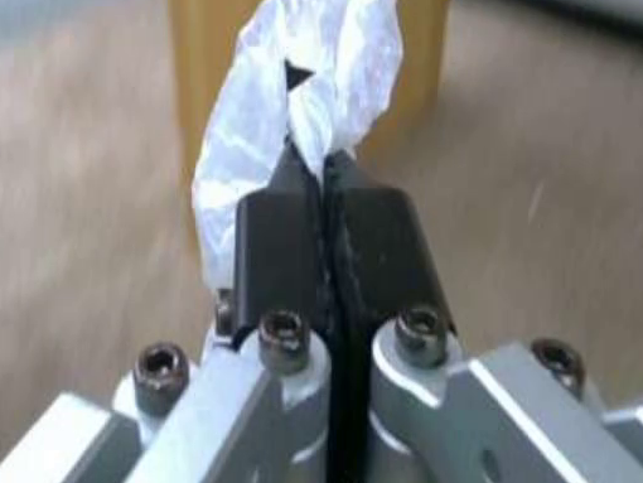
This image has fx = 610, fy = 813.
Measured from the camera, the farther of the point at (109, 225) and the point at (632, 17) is the point at (632, 17).
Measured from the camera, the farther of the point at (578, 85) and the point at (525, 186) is the point at (578, 85).
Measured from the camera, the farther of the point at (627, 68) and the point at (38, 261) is the point at (627, 68).
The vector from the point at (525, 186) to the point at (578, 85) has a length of 21.4 centimetres.
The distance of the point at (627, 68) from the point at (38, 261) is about 75.2 centimetres.
